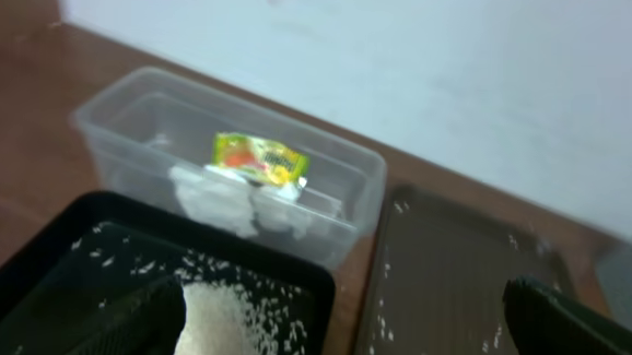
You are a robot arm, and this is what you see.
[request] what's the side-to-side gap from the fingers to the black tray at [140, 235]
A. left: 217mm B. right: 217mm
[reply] A.
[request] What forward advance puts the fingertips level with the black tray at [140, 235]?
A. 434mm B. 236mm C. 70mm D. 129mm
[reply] B.
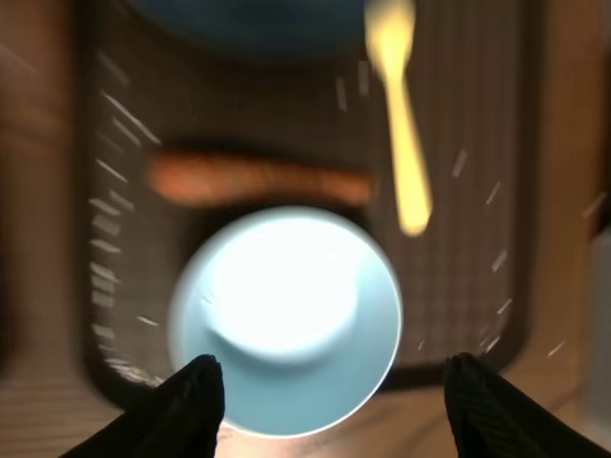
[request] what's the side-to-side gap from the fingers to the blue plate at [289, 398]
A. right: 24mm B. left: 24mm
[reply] B.
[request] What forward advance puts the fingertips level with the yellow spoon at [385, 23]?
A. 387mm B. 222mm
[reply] B.
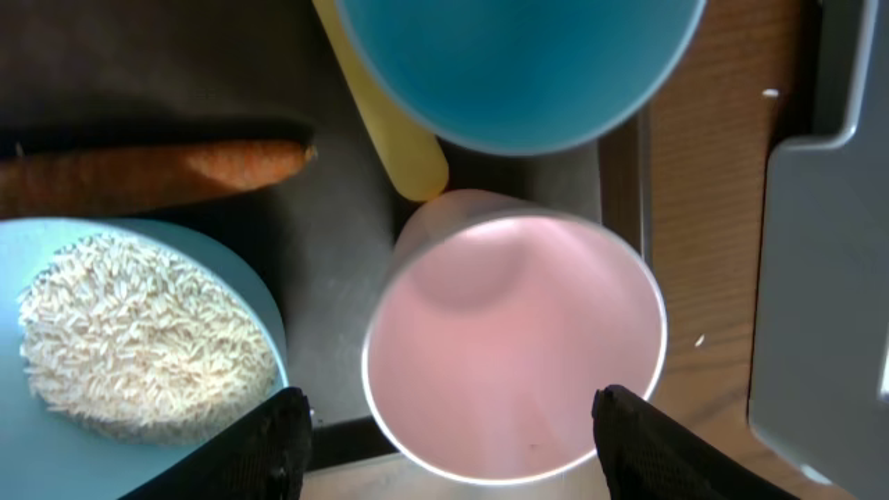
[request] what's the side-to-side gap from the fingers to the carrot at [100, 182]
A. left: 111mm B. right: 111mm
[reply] A.
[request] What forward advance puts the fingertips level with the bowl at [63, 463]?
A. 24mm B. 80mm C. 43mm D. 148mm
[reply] C.
